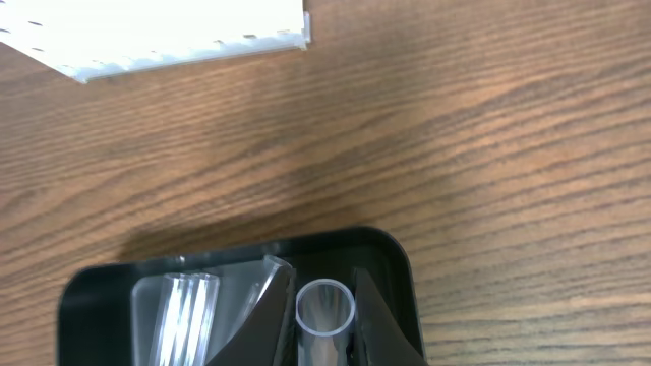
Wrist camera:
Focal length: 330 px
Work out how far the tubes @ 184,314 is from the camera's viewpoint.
about 8 inches
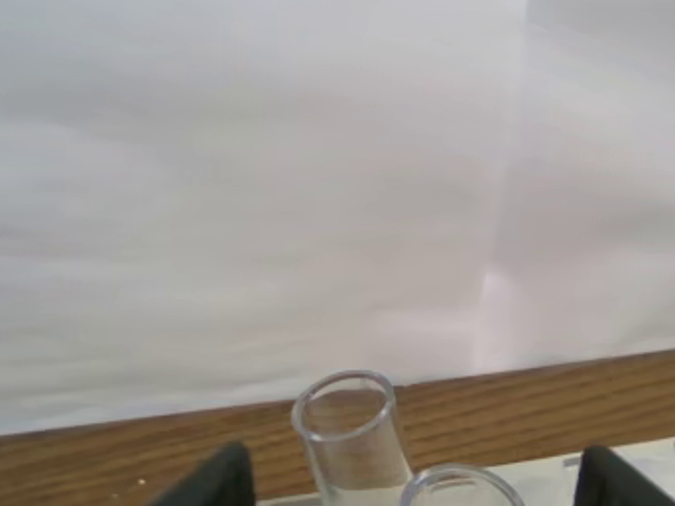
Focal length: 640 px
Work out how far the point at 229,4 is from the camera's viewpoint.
about 9 inches
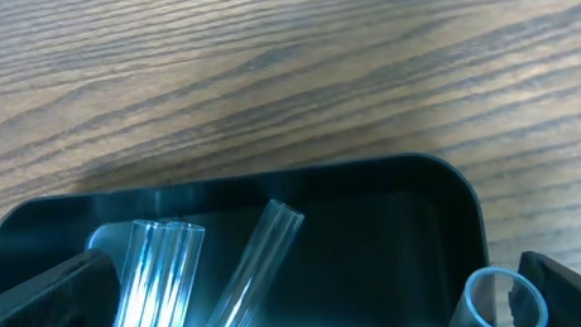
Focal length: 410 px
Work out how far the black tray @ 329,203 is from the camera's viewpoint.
about 7 inches
